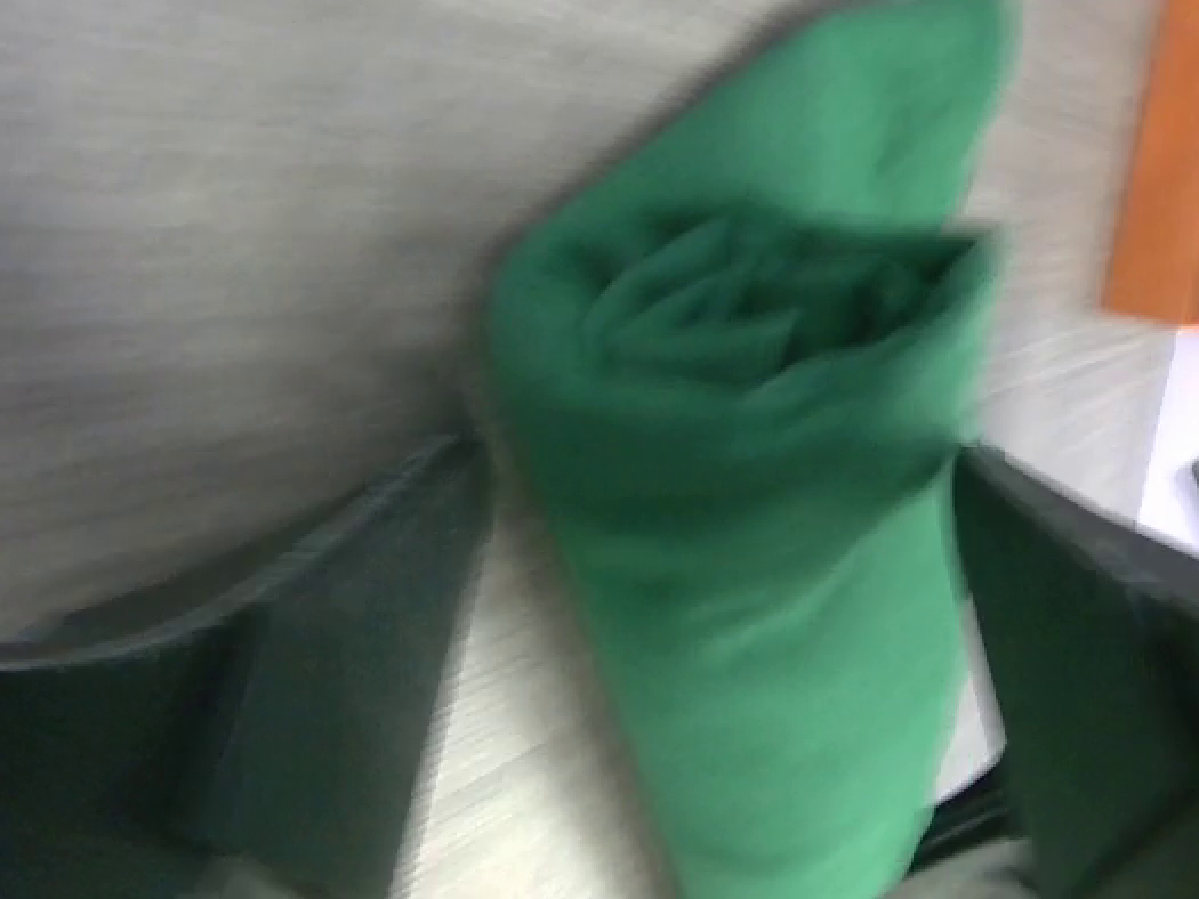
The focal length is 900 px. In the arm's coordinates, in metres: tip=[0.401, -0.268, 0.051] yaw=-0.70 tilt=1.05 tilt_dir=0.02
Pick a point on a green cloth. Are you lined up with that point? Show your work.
Green cloth: pixel (734, 341)
Spot straight below the gripper: (712, 466)
Gap right in the image ≈ 0.006 m
Gap up in the image ≈ 0.021 m
Image right, in the arm's axes = (cos(yaw), sin(yaw)) = (cos(-0.70), sin(-0.70)) = (0.765, -0.644)
Image up, in the arm's axes = (-sin(yaw), cos(yaw)) = (0.644, 0.765)
Move = gap right * image right + gap up * image up = 0.006 * (0.765, -0.644) + 0.021 * (0.644, 0.765) = (0.018, 0.012) m
New position = tip + move = (0.401, -0.268) + (0.018, 0.012) = (0.419, -0.256) m
Length of the move = sqrt(0.018^2 + 0.012^2) = 0.022 m
Lined up (within 0.02 m)? 0.022 >= 0.02, so no
